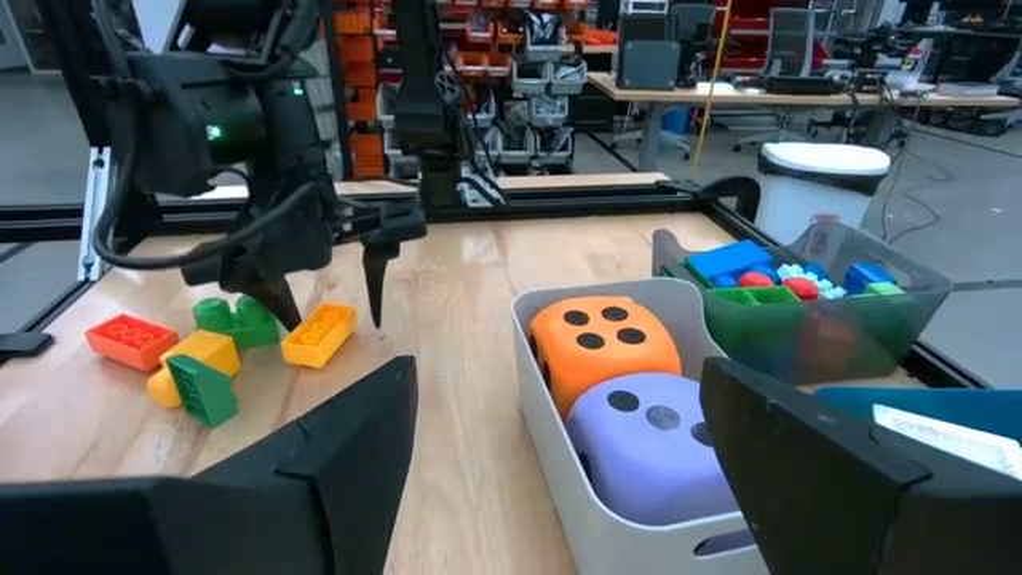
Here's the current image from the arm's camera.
estimated width of the green brick at [203, 384] ... 0.033 m
the purple die at [636, 428]/the orange die at [601, 341] farther from lens ... The orange die
the green brick at [203, 384]/the orange brick at [130, 341] farther from lens ... The orange brick
